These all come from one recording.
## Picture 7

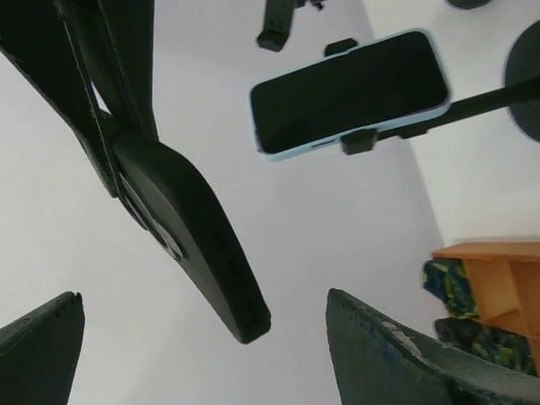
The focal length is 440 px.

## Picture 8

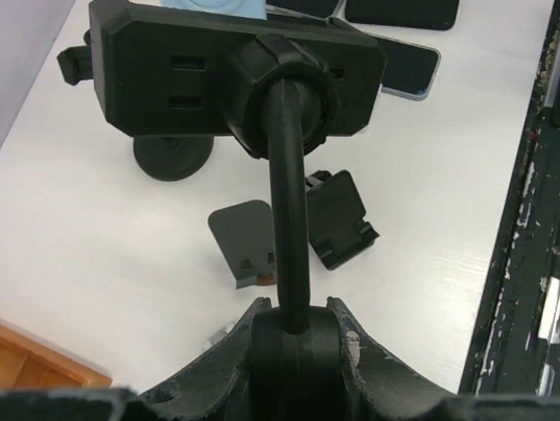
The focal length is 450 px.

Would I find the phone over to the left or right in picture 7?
right
